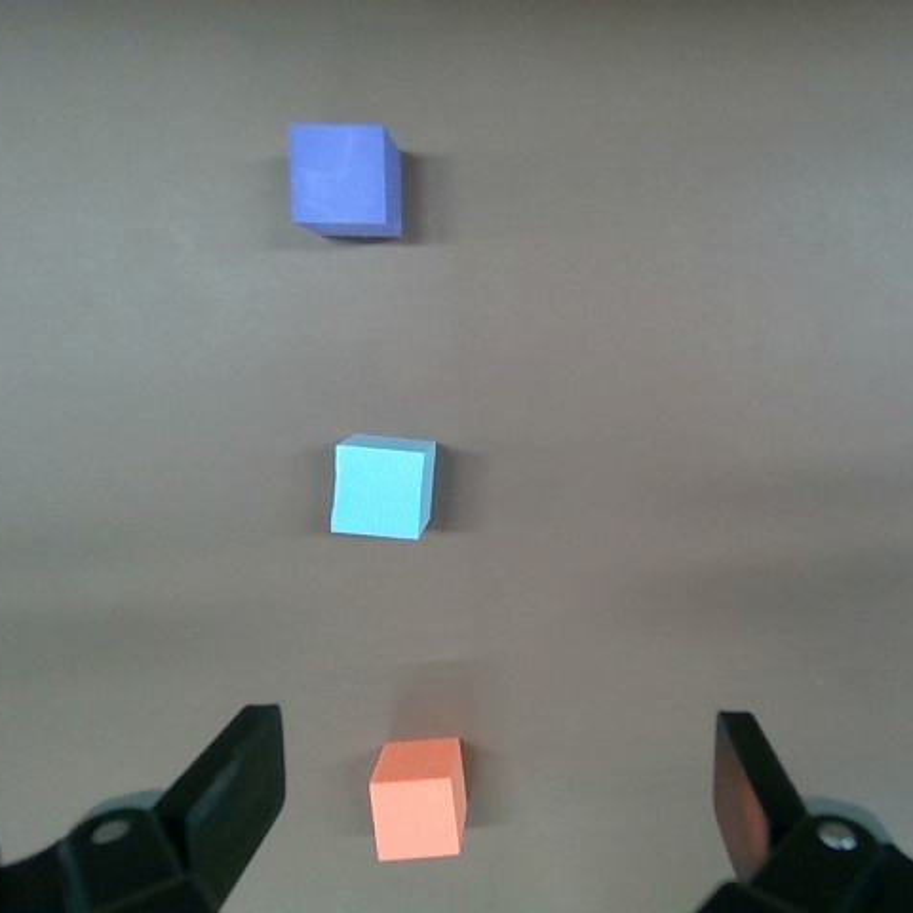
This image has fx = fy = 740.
Right now, the orange block near column 417, row 788 is 43cm from the gripper tips.
Right now, the blue block near column 345, row 162 is 41cm from the gripper tips.
